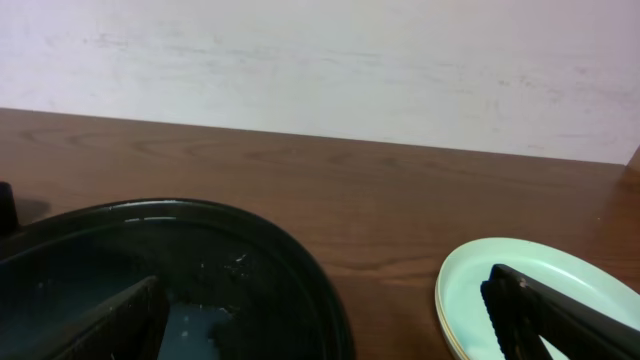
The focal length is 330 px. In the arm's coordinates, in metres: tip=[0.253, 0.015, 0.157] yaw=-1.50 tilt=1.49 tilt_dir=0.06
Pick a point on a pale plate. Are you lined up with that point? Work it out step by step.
Pale plate: at (565, 273)
Going straight down, the gripper lands: below the picture
Error right in the picture ≈ 0.253 m
Error up in the picture ≈ 0.164 m
Picture right, in the arm's axes = (cos(yaw), sin(yaw)) = (cos(-1.50), sin(-1.50)) = (0.071, -0.997)
Picture up, in the arm's axes = (-sin(yaw), cos(yaw)) = (0.997, 0.071)
Move = error right * picture right + error up * picture up = 0.253 * (0.071, -0.997) + 0.164 * (0.997, 0.071) = (0.181, -0.241) m
Goal = tip + move = (0.253, 0.015) + (0.181, -0.241) = (0.434, -0.226) m
Distance to move = sqrt(0.181^2 + (-0.241)^2) = 0.301 m
Lined up (within 0.02 m)? 0.301 >= 0.02, so no
